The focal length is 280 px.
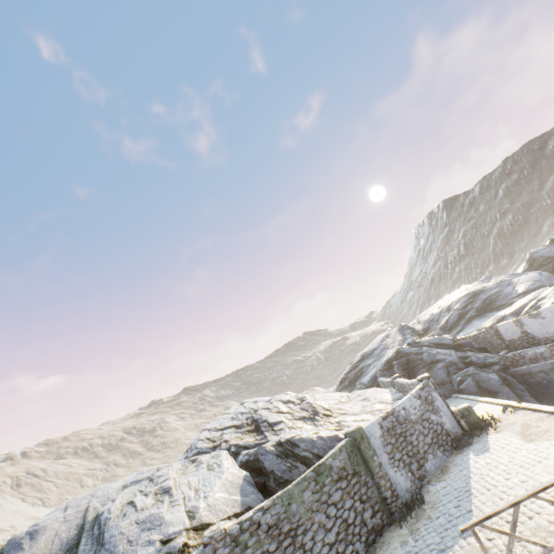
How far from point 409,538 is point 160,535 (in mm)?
8123

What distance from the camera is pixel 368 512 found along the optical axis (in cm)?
1016

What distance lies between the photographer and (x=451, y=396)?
2100cm

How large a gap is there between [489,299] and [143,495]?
36.1 meters

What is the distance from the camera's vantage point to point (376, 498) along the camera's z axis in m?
10.6

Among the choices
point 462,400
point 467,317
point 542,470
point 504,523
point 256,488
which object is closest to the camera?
point 504,523

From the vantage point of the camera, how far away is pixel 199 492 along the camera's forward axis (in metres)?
10.8

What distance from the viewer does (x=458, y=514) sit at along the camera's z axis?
902 cm

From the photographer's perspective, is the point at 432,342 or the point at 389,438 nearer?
the point at 389,438

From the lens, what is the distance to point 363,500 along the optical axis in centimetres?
1032

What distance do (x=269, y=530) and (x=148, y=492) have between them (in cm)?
564

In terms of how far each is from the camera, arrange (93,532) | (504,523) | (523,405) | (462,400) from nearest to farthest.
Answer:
(504,523), (93,532), (523,405), (462,400)

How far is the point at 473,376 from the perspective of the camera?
67.1 feet

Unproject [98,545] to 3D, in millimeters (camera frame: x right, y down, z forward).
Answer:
(-6060, 9112, 9391)

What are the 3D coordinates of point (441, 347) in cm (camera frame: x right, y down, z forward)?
(1439, 619, 2430)

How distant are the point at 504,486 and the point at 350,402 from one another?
1460cm

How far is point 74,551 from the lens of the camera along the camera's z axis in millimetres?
9953

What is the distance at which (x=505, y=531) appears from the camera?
645 centimetres

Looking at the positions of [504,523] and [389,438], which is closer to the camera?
[504,523]

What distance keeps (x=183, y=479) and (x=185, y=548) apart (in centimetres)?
339

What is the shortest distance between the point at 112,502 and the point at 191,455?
209 inches

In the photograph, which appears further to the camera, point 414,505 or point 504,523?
point 414,505

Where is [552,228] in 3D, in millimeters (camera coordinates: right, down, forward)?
(76763, -13376, 77125)
